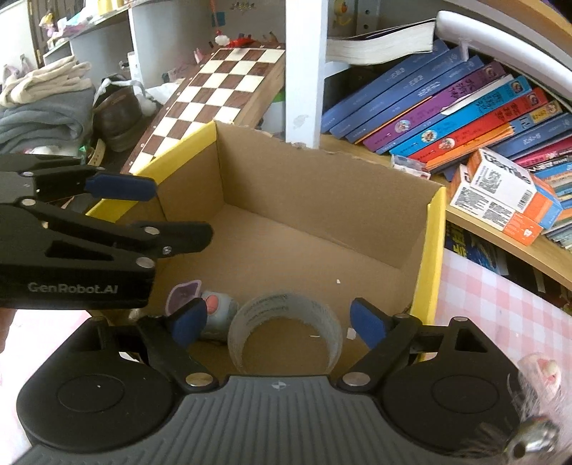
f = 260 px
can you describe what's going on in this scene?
a black gripper is positioned over an open cardboard box with yellow edges, which has a white ring and a few small items inside. behind it there's a brown and white checkered board and a shelf with a row of colorful books. a pink checked cloth covers the surface on the right.
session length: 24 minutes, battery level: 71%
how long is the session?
the session is 24 minutes long.
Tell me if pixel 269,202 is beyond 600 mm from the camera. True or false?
false
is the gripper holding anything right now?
nothing that i can see
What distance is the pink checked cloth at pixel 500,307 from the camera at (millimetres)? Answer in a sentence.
The range from the camera to the pink checked cloth at pixel 500,307 is 232 mm.
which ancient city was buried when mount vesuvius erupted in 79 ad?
pompeii
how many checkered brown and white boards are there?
just one
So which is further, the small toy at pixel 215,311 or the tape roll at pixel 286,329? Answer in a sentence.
Between the small toy at pixel 215,311 and the tape roll at pixel 286,329, the object deeper in the scene is the tape roll.
